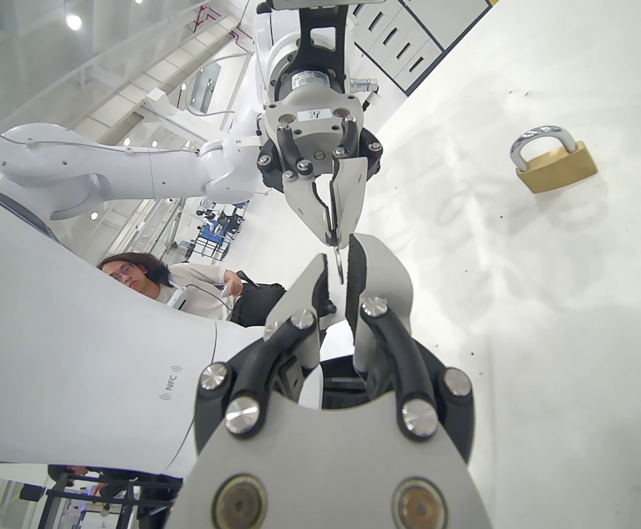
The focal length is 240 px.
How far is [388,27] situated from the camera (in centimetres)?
166.8

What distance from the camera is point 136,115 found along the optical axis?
12.806ft

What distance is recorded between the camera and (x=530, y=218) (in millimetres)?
190

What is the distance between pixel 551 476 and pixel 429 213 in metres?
0.249

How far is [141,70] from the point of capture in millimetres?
3889

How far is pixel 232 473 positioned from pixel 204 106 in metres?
5.961

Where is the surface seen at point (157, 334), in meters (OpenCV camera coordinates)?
(-0.217, 0.109, 0.300)

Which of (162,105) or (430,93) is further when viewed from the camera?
(162,105)

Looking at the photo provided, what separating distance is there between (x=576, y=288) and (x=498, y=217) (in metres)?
0.089

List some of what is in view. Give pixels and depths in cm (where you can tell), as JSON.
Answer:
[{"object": "lock", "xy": [555, 170], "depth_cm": 17.0}, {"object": "key", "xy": [338, 263]}]

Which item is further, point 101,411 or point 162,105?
point 162,105

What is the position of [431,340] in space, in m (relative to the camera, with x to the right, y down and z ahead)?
(0.103, 0.084, 0.225)

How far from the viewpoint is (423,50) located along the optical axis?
1759 millimetres

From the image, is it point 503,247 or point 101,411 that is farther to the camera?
point 101,411

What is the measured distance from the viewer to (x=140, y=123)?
4000 millimetres

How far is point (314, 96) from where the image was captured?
0.570 ft

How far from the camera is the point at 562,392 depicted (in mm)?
130

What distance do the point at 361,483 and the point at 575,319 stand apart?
7.10 inches
